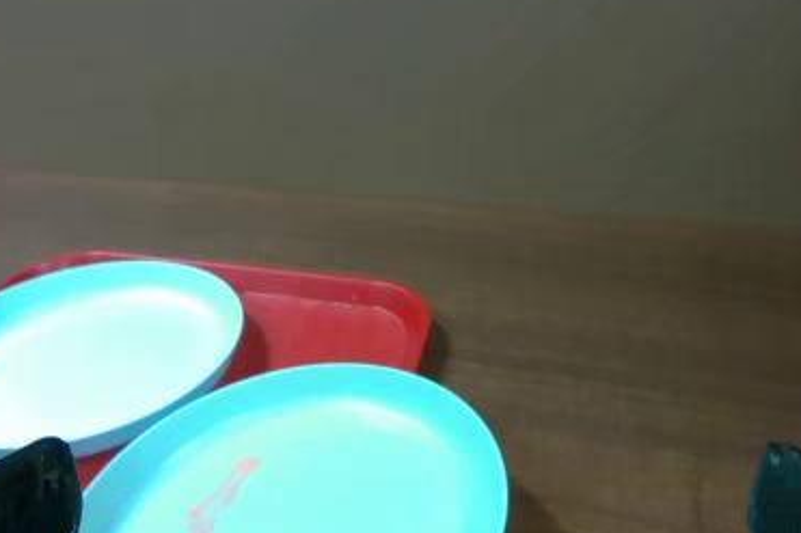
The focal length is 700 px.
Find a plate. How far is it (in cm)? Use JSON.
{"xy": [307, 493], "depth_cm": 31.8}
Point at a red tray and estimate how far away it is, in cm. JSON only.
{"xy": [322, 318], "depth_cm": 46.3}
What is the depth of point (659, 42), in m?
0.547
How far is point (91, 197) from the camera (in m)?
0.660
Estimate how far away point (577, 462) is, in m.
0.349
